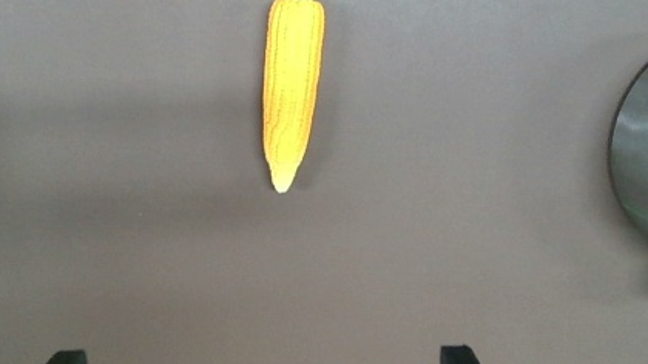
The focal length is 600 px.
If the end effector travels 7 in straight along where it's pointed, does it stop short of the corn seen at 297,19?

yes

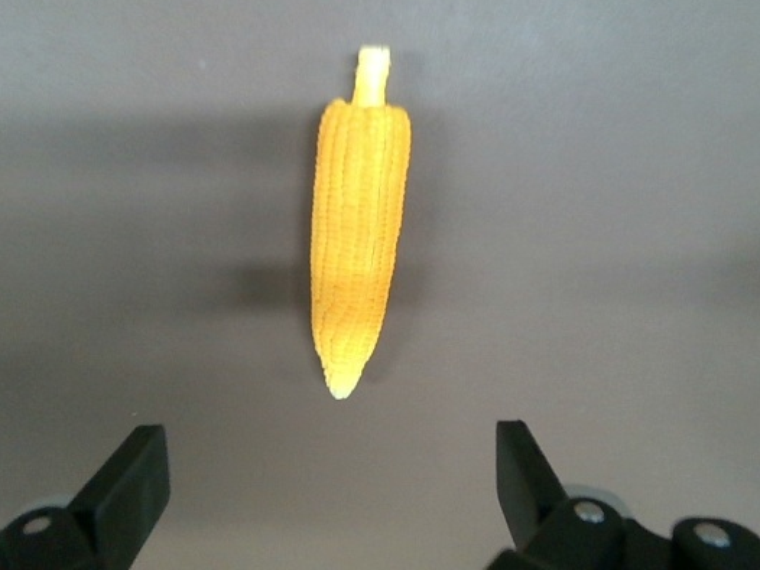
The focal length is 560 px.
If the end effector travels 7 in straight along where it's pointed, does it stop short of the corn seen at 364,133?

no

